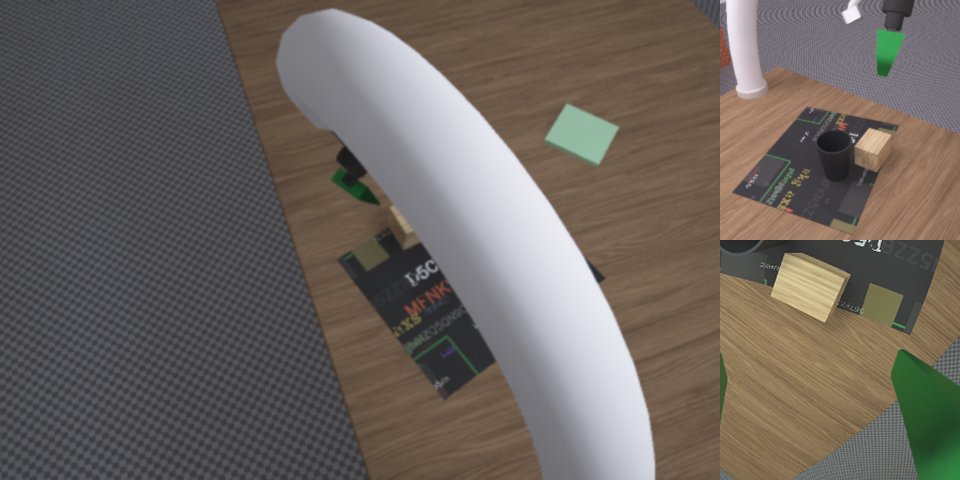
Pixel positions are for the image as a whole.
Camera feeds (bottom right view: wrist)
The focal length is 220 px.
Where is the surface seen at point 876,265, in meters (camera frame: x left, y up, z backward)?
(-0.044, 0.106, -0.235)

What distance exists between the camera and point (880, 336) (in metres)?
0.274

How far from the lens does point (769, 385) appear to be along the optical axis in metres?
0.345

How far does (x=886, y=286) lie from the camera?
0.799ft

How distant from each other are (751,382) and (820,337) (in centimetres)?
15.4

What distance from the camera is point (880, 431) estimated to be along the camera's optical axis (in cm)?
138.8

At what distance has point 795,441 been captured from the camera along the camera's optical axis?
1.294 feet

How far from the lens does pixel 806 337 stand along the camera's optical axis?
29.4 centimetres

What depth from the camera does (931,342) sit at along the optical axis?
264mm

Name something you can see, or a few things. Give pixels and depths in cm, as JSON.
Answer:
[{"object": "block", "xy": [809, 285], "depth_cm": 21.1}]

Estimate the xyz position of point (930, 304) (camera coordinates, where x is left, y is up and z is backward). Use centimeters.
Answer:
(-11.0, 6.3, -24.4)

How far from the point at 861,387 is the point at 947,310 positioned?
15.6 centimetres

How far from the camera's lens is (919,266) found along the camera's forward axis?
22.5cm
